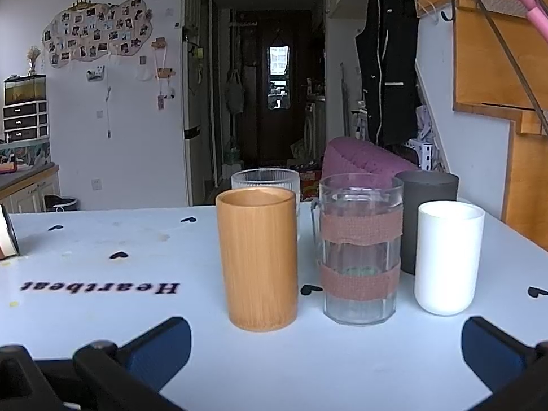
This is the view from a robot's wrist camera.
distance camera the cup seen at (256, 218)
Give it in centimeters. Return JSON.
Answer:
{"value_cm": 33.9}
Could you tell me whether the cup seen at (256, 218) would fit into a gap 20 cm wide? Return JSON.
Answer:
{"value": true}
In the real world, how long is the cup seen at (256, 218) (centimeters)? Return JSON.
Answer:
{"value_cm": 13.3}
